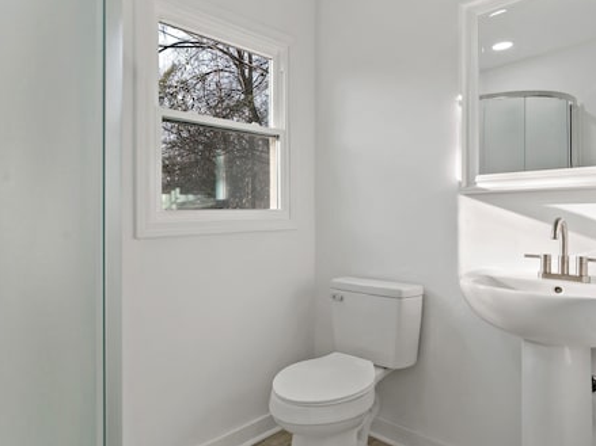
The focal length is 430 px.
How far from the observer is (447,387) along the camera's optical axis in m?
1.87

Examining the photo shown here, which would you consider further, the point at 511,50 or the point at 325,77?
the point at 325,77

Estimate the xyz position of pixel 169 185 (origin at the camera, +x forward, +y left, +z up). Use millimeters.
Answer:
(1756, 539, 159)

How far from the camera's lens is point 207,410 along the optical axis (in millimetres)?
1853

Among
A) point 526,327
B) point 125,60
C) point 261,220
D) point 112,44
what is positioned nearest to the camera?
point 112,44

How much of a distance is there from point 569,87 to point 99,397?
1741 mm

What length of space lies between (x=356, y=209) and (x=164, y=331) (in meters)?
1.07

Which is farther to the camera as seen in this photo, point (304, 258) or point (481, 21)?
point (304, 258)

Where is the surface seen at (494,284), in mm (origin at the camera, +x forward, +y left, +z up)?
(1568, -696, -216)

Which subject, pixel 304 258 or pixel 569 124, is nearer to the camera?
pixel 569 124

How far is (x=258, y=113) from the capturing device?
6.96 feet

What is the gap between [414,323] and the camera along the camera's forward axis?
1895mm

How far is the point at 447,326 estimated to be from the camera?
1.87 metres

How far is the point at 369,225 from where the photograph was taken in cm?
210

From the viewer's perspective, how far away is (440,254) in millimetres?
1875

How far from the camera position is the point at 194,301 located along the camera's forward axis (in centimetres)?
181

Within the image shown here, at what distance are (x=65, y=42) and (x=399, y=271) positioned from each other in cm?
165

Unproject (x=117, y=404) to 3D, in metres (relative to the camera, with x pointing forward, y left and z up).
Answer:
(0.80, 0.34, -0.34)

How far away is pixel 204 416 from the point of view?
1841 mm

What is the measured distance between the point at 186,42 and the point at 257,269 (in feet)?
3.51

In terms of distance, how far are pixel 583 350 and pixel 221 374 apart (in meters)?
1.36

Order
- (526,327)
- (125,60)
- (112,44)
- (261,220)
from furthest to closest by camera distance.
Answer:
(261,220)
(125,60)
(526,327)
(112,44)

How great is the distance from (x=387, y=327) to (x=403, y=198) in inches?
22.8
